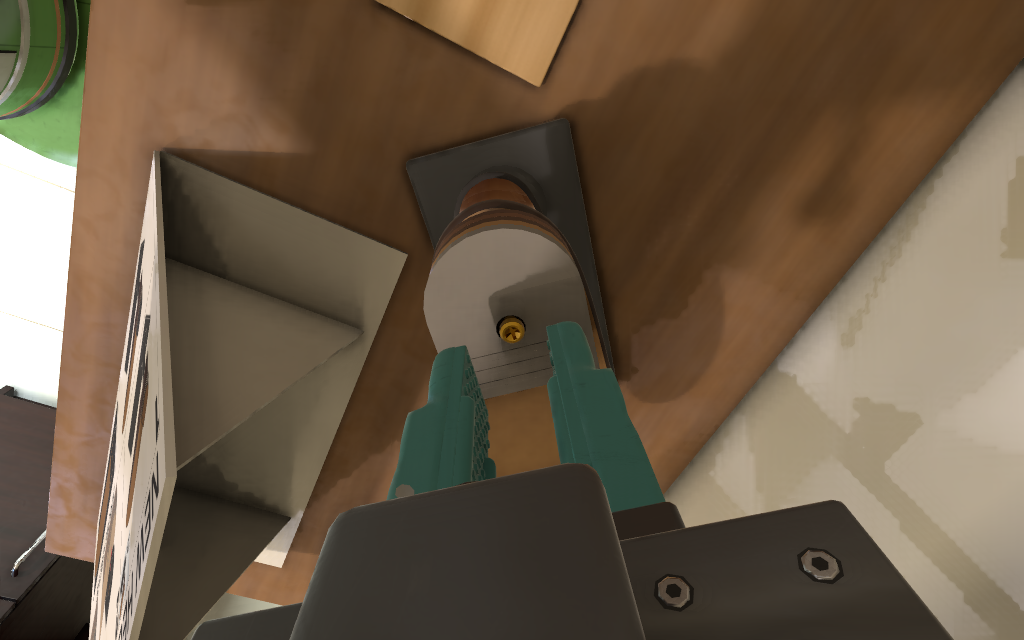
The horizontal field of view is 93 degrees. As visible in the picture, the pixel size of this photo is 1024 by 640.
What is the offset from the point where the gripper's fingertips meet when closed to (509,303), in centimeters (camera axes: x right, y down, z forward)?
(-0.2, -2.2, 1.9)

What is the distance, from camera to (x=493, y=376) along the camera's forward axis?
19.0 centimetres

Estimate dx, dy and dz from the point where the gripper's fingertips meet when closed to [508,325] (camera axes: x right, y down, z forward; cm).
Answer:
(-0.2, -1.4, 1.9)

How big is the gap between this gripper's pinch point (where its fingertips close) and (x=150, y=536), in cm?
14.5

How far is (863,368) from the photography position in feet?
1.264

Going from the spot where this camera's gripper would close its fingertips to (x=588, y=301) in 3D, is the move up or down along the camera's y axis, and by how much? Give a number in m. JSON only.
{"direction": "up", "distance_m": 0.024}

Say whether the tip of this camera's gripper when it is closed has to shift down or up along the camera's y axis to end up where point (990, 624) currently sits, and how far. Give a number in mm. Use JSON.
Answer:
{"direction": "down", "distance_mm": 147}

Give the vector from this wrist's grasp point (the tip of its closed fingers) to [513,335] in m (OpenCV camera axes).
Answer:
(-0.001, -0.011, 0.024)

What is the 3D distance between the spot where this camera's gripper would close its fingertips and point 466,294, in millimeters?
35

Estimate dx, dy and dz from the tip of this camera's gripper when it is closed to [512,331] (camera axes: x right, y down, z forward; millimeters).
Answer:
(-1, -12, 23)

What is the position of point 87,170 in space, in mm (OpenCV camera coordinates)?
(-315, -111, 364)

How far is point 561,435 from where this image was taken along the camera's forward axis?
106 millimetres

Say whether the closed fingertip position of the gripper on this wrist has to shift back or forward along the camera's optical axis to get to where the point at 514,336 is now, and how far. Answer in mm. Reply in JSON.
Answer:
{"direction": "forward", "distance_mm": 24}

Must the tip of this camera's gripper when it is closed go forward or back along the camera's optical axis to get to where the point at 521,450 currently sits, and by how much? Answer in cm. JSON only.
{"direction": "forward", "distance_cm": 8.8}

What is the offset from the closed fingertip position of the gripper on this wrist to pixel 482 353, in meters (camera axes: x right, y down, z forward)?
(-0.012, -0.004, 0.028)

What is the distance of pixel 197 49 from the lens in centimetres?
33.2

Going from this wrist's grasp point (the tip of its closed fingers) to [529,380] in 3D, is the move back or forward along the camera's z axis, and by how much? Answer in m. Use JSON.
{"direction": "forward", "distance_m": 0.034}
